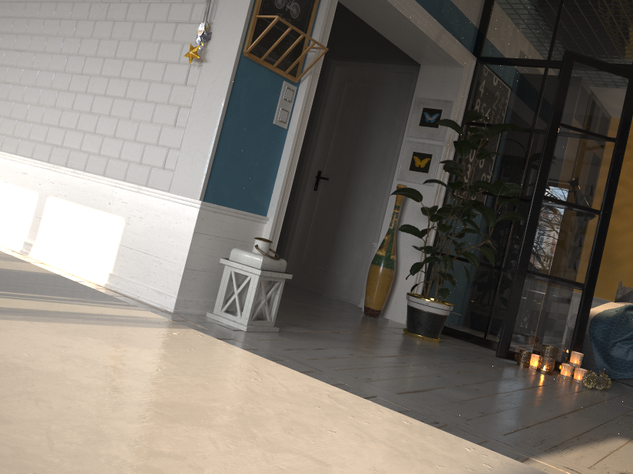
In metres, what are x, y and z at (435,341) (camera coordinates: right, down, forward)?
(0.87, 0.76, 5.00)

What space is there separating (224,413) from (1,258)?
38 centimetres

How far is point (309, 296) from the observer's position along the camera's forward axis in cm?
607

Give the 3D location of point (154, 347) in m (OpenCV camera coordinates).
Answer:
(-0.10, 0.07, 0.41)

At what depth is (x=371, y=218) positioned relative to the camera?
645 centimetres

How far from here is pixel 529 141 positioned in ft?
17.9

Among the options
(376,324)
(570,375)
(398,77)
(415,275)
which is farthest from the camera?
(398,77)

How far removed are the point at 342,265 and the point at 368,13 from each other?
255 centimetres

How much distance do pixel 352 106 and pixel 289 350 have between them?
391 cm

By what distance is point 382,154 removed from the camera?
6.46 m

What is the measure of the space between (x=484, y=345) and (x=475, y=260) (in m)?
0.89

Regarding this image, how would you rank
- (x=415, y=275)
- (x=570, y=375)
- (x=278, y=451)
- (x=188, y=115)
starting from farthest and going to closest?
(x=415, y=275) > (x=570, y=375) > (x=188, y=115) > (x=278, y=451)

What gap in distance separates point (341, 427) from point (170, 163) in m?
3.48

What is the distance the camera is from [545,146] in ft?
16.2

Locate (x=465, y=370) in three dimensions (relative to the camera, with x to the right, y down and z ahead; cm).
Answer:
(88, 78, 407)

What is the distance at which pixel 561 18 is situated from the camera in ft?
17.8

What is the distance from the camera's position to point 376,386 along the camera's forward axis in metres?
2.99

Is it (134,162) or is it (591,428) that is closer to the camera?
(591,428)

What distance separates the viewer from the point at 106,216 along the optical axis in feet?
13.0

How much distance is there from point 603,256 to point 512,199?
9.56 ft

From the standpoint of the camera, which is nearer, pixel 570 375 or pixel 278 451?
pixel 278 451

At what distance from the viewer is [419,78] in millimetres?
5916

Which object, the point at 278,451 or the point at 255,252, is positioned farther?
the point at 255,252
